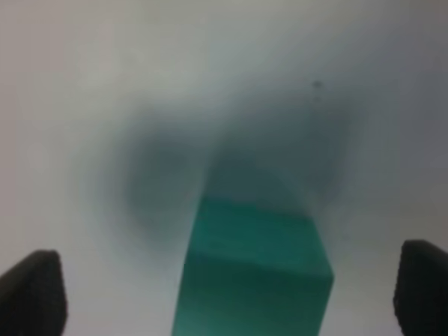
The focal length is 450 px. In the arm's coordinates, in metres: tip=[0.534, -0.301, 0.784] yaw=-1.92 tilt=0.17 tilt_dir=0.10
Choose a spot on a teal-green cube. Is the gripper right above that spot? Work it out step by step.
Teal-green cube: pixel (254, 277)
Going straight down, the gripper lands at: (224, 274)
Error right in the picture ≈ 0.008 m
Error up in the picture ≈ 0.001 m
Picture right, in the arm's axes = (cos(yaw), sin(yaw)) = (cos(-1.92), sin(-1.92)) = (-0.342, -0.940)
Picture up, in the arm's axes = (-sin(yaw), cos(yaw)) = (0.940, -0.342)
Move = error right × picture right + error up × picture up = 0.008 × (-0.342, -0.940) + 0.001 × (0.940, -0.342) = (-0.002, -0.008) m
New position = tip + move = (0.534, -0.301) + (-0.002, -0.008) = (0.532, -0.309) m
Length of the move = √((-0.002)² + (-0.008)²) = 0.008 m
Lined up (within 0.02 m)? 0.008 < 0.02, so yes
